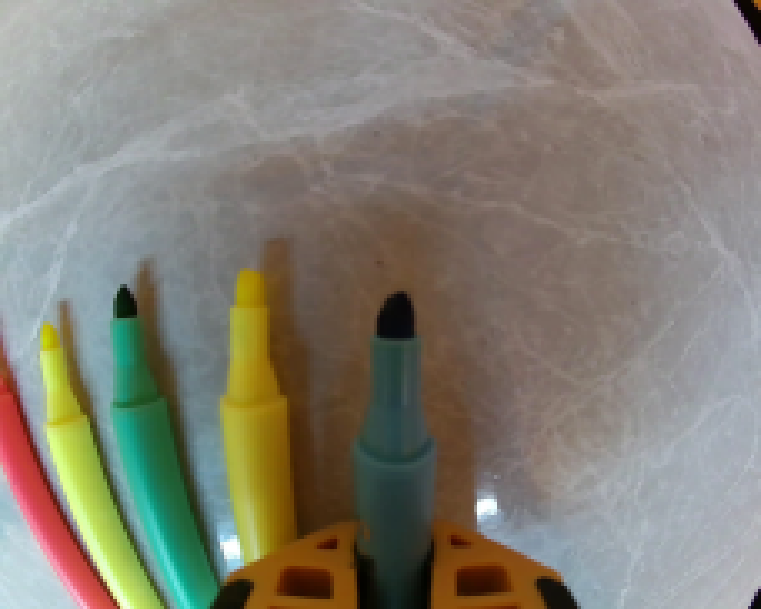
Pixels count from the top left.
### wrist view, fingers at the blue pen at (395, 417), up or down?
up

